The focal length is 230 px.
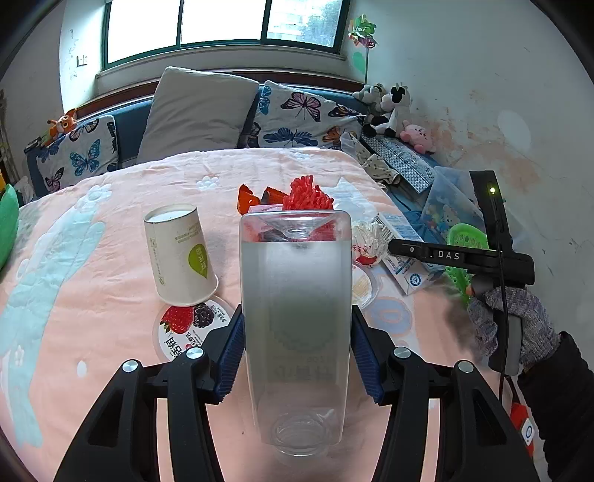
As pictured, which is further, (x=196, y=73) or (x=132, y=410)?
(x=196, y=73)

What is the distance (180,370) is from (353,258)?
0.210m

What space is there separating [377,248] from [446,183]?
708 mm

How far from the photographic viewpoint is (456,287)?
0.909ft

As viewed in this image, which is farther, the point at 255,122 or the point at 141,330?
the point at 255,122

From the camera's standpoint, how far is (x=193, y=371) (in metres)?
0.067

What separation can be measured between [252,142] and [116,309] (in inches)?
39.97

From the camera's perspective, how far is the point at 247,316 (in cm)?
10.5

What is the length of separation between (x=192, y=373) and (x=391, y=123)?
1.338 m

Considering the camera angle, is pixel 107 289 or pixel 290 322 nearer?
pixel 290 322

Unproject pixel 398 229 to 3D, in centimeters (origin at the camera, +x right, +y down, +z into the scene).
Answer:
(12.6, -2.8, 26.3)

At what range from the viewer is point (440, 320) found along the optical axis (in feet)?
0.799

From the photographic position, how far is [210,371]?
7.2 cm

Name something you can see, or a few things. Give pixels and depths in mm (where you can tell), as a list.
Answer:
- pink quilted bed cover (92, 259)
- green perforated plastic basket (465, 241): 399 mm

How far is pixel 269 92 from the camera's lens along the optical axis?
92.0 centimetres

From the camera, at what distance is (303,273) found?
4.12 inches

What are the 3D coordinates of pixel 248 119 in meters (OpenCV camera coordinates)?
(-0.239, -0.665, 0.989)

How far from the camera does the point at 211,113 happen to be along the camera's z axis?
2.782 ft
